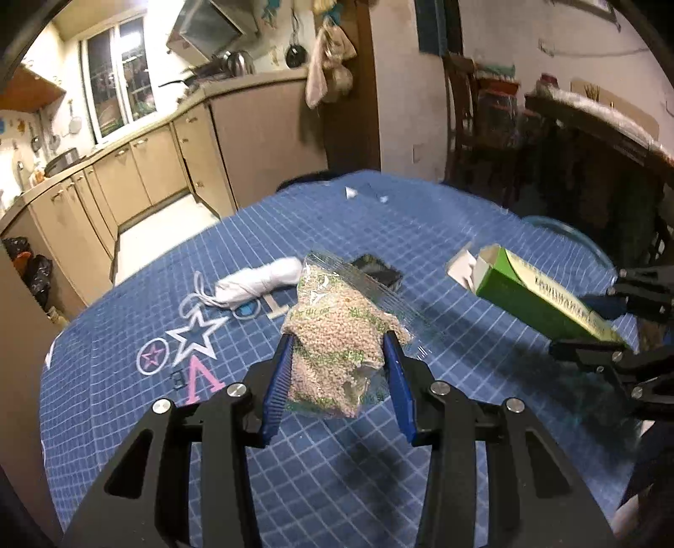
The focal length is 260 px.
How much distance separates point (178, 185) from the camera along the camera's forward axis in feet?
6.33

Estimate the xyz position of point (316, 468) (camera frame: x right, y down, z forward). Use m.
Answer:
(-0.014, 0.114, 0.126)

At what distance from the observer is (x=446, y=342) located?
18.5 cm

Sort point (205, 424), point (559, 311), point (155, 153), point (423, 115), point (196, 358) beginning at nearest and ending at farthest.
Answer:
1. point (205, 424)
2. point (559, 311)
3. point (196, 358)
4. point (423, 115)
5. point (155, 153)

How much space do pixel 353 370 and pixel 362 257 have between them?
15.2cm

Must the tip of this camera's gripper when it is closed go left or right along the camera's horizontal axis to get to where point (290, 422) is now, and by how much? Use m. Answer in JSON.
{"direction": "left", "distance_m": 0.032}

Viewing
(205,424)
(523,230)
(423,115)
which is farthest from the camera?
(423,115)

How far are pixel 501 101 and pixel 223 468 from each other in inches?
78.26

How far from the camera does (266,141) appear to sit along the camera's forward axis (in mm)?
949

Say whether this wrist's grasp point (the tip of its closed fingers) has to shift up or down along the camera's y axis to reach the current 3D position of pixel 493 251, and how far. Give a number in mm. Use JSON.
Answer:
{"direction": "up", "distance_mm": 51}

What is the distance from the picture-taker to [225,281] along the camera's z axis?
0.23 m

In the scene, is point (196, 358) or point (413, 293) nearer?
point (196, 358)

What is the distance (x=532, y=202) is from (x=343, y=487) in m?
1.85

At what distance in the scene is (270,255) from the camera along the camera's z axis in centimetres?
28.4

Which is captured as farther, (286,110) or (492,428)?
(286,110)

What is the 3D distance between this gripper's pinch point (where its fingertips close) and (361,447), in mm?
70

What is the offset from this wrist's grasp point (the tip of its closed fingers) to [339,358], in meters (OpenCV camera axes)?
(0.000, -0.002, -0.026)

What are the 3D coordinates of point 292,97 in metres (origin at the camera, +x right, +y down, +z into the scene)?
(-0.199, -0.783, 0.897)

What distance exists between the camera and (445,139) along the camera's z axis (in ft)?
4.33

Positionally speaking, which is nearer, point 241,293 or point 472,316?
point 472,316

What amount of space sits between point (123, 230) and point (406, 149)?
2.38 meters

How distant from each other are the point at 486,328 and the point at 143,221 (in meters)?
2.54

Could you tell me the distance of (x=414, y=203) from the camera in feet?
1.47

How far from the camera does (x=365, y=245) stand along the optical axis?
0.931 feet

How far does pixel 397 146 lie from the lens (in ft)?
3.50

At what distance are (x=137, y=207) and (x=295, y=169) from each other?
1.75m

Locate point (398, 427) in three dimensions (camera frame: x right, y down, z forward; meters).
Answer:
(0.037, 0.094, 0.142)
